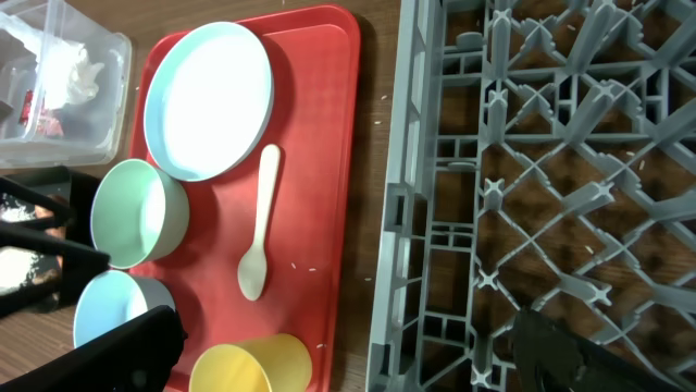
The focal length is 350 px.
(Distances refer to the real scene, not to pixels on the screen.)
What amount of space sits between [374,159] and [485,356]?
7.12 inches

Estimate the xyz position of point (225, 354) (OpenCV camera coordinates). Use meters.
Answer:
(-0.091, 0.123, 0.270)

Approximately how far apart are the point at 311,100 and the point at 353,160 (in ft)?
0.263

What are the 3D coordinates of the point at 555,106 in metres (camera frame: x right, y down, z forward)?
(0.157, -0.066, 0.261)

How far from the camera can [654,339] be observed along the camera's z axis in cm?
23.3

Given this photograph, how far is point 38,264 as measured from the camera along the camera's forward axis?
0.502 m

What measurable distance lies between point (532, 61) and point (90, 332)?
0.522 meters

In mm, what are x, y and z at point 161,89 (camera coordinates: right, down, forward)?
(-225, -129, 432)

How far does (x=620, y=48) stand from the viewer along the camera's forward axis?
0.843ft

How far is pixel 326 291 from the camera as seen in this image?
323mm

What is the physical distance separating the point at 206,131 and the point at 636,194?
1.304ft

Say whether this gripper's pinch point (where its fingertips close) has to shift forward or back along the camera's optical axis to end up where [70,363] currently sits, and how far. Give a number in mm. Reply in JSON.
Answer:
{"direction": "back", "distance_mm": 33}

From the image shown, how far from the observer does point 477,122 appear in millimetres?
294

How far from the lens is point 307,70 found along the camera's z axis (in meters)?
0.366

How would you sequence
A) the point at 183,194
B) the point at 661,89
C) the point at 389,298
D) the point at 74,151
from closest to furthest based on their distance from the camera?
the point at 389,298 < the point at 661,89 < the point at 183,194 < the point at 74,151

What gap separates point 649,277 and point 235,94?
1.305ft

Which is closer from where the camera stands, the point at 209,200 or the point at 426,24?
the point at 426,24

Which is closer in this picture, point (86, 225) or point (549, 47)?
point (549, 47)

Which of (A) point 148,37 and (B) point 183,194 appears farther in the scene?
(A) point 148,37

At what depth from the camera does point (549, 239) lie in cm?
26.4

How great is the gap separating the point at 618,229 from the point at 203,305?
1.246 feet

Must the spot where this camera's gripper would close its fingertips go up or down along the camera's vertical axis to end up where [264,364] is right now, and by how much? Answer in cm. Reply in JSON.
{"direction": "down", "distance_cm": 8.8}

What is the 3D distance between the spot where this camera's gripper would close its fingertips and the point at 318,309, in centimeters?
24.1

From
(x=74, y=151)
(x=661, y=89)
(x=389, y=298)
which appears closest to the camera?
(x=389, y=298)

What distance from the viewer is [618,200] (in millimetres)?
250

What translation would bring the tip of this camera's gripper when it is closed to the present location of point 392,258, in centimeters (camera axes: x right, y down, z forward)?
(2.8, 0.3, 11.3)

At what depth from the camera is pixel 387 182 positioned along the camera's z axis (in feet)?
0.704
